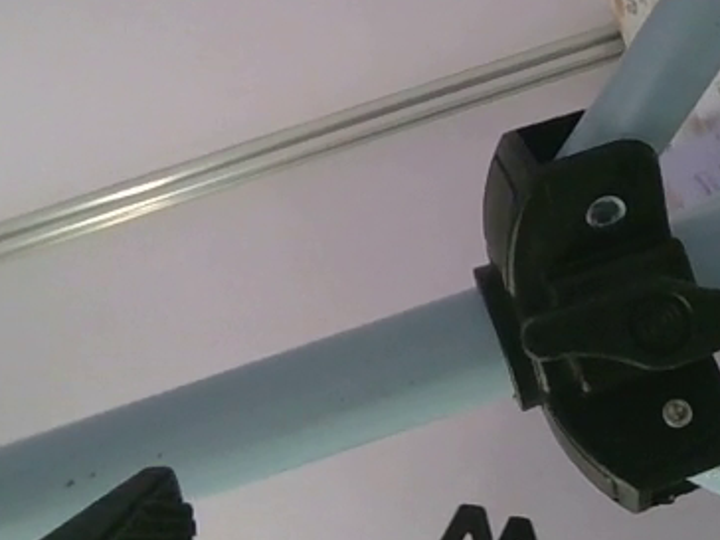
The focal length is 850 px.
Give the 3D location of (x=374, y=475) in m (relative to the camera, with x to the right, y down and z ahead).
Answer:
(0.016, 0.188, 0.798)

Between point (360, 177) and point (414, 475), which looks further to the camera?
point (360, 177)

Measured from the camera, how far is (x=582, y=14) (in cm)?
82.5

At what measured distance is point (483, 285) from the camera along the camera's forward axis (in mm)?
136

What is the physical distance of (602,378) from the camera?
0.404ft

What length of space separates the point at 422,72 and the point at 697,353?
77.4 cm

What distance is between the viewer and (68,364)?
88.7cm

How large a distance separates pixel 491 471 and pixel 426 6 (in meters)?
0.426

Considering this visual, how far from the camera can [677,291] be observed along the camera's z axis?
0.344 feet

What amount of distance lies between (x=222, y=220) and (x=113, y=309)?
0.137 metres

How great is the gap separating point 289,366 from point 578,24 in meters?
0.787

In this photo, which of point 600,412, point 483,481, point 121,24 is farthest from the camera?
point 483,481

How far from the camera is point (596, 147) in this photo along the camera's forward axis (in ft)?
0.397

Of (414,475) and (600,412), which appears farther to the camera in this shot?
(414,475)

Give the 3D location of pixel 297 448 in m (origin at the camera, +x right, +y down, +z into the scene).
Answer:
(-0.010, 0.029, 0.142)

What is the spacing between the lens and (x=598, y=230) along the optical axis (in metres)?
0.123

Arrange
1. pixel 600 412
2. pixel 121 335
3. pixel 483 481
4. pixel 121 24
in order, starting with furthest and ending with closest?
1. pixel 121 335
2. pixel 483 481
3. pixel 121 24
4. pixel 600 412

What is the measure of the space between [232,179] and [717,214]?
80.0cm

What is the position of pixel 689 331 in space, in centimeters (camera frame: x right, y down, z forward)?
(4.2, 0.8, 10.5)

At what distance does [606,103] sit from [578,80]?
798 millimetres

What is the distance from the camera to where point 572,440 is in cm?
12.6

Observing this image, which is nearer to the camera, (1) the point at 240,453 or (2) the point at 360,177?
(1) the point at 240,453

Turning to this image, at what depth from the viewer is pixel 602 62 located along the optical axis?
0.868 metres
